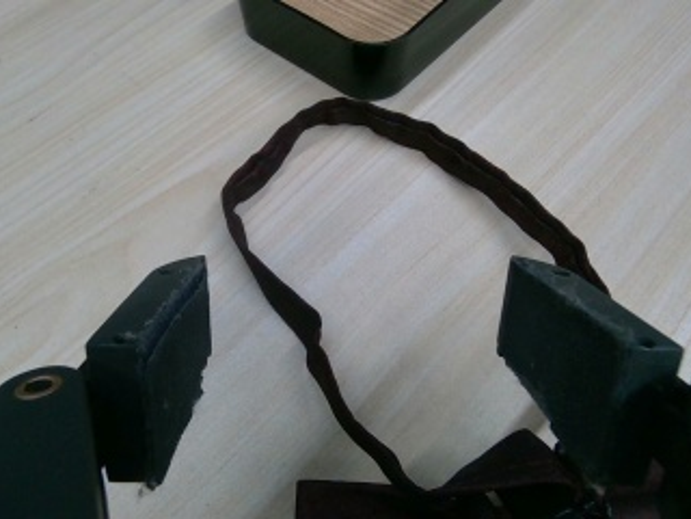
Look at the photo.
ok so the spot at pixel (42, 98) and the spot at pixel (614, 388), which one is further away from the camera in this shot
the spot at pixel (42, 98)

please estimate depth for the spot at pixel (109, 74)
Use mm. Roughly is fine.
223 millimeters

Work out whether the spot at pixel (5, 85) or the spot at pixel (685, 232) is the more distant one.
the spot at pixel (5, 85)

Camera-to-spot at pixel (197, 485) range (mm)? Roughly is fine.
139 millimeters

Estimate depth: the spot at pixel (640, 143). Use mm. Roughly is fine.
199 millimeters

